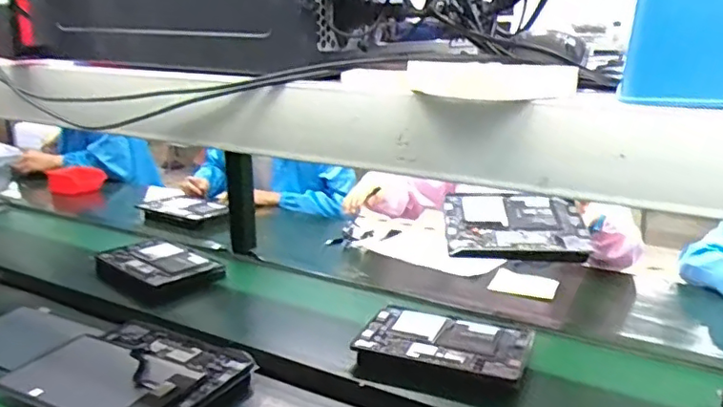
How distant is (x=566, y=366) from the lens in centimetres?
108.6

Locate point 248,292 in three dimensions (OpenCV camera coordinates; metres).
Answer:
(-0.228, 0.180, 1.207)

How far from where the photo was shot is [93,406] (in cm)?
77.9

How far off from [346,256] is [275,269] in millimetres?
228

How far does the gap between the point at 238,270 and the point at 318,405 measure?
1.735 feet

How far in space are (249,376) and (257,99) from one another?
578 mm

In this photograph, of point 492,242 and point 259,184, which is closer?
point 492,242

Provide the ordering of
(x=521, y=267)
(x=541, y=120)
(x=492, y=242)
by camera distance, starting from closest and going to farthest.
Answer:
(x=541, y=120) → (x=492, y=242) → (x=521, y=267)

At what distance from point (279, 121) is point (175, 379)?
22.91 inches

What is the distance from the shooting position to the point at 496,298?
51.80 inches

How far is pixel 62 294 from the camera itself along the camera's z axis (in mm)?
1336

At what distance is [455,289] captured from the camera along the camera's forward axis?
1345 millimetres

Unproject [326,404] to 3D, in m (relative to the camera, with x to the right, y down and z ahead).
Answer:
(-0.049, 0.281, 0.839)

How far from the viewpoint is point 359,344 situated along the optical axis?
934mm

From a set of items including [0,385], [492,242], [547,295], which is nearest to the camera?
[0,385]

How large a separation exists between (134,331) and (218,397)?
0.813 ft

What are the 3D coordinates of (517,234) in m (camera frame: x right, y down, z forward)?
(0.277, 0.055, 1.064)

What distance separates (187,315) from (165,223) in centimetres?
56.6

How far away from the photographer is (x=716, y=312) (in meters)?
1.191

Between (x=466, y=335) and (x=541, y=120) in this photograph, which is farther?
(x=466, y=335)

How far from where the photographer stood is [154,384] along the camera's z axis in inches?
32.58

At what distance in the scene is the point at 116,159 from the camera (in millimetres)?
2042
